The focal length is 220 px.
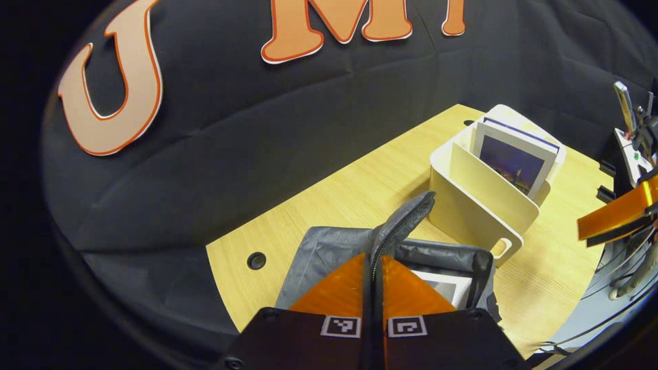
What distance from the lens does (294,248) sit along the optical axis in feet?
1.692

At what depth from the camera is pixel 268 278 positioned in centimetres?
46.8

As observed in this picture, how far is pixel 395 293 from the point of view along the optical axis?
9.0 centimetres

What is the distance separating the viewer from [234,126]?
392 mm

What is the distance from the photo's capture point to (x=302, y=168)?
22.78 inches

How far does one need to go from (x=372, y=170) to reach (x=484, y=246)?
1.311 feet

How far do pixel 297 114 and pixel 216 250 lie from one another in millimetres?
491

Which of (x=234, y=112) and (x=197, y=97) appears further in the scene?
(x=234, y=112)

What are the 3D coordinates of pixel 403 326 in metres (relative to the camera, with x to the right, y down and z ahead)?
(0.024, 0.060, 0.061)

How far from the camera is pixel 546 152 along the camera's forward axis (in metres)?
0.219

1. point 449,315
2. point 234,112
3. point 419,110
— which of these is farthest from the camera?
point 419,110

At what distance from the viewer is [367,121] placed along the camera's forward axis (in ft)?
1.930

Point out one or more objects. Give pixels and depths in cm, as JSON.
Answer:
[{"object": "grey fabric schoolbag", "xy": [334, 246], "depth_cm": 44.9}, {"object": "pale wooden table", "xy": [341, 191], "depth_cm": 61.3}, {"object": "cream plastic bookshelf", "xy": [477, 191], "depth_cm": 37.6}]

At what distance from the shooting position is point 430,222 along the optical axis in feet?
1.546

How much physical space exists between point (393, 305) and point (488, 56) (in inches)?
39.84

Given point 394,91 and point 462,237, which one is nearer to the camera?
point 462,237

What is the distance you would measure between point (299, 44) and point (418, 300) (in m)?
0.444

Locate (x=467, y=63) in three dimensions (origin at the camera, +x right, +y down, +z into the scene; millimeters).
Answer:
(525, -545, 606)
